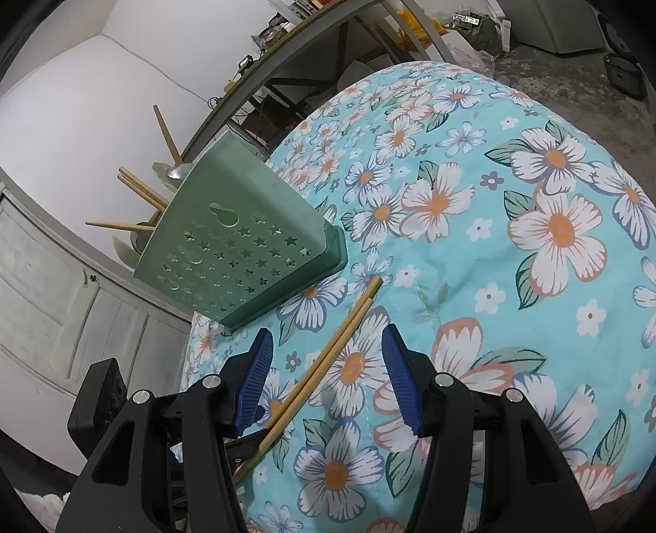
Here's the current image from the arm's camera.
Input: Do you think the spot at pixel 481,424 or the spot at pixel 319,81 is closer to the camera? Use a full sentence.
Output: In the depth comparison of the spot at pixel 481,424 and the spot at pixel 319,81, the closer one is the spot at pixel 481,424.
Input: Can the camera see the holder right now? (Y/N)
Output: Y
